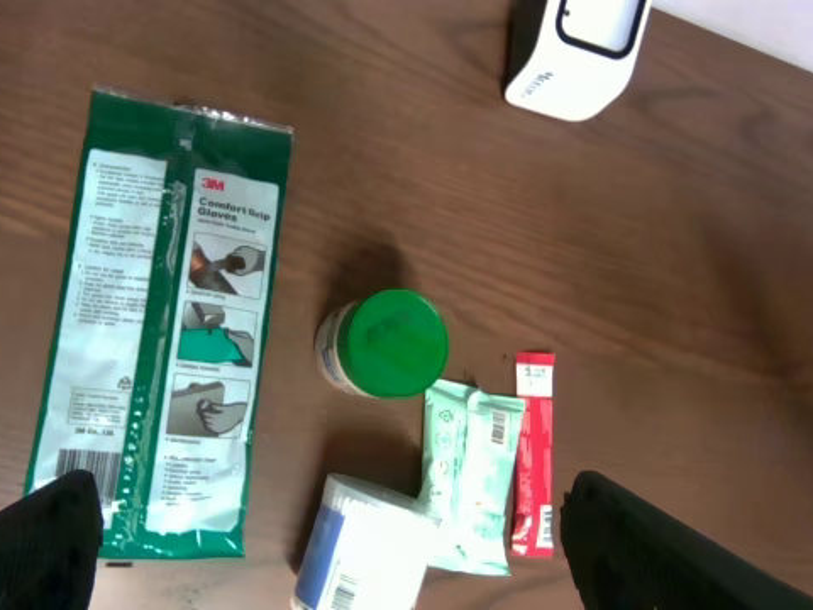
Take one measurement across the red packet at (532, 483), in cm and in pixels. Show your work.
Real span ≈ 15.7 cm
Edge pixels: (532, 556), (534, 353)
Apparent span = √((534 − 532)² + (556 − 353)²) = 203 px
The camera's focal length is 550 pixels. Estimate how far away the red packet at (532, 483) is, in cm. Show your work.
Distance from the camera = focal length × real span / apparent span = 550 × 15.7 / 203 = 42.5 cm
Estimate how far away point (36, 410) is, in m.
0.349
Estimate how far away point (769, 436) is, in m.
0.506
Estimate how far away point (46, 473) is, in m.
0.334
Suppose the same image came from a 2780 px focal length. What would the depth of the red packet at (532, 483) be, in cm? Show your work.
Distance from the camera = focal length × real span / apparent span = 2780 × 15.7 / 203 = 215.0 cm
